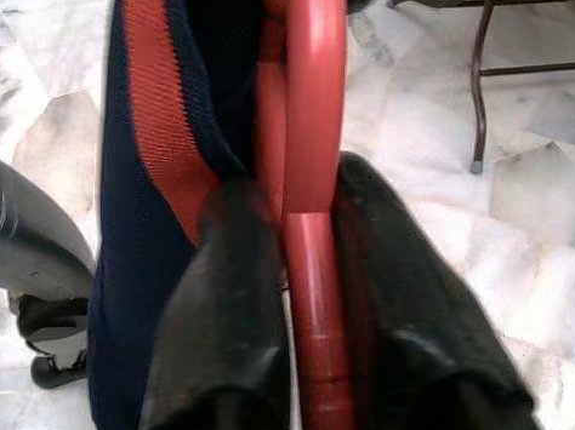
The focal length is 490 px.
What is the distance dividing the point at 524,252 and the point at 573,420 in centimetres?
33.7

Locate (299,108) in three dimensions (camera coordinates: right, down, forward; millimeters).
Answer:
(2, -15, 70)

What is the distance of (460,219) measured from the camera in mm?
1087

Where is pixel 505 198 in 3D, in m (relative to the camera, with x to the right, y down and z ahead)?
(0.489, -0.037, 1.143)

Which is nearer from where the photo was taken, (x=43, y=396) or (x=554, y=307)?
(x=43, y=396)

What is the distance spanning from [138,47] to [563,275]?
3.794ft

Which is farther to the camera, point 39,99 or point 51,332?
point 39,99

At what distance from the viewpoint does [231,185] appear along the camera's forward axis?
0.269 feet

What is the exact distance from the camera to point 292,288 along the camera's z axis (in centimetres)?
7.4

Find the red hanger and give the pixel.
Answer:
(312, 131)

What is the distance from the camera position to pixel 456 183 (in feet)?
3.74

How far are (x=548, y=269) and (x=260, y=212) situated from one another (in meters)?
1.14

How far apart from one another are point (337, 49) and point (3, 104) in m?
1.17

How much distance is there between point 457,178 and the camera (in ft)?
3.77

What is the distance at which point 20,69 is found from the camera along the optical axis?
109.3 centimetres

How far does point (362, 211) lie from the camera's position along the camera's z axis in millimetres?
71

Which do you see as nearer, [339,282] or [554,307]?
[339,282]

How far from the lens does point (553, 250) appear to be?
108.8cm
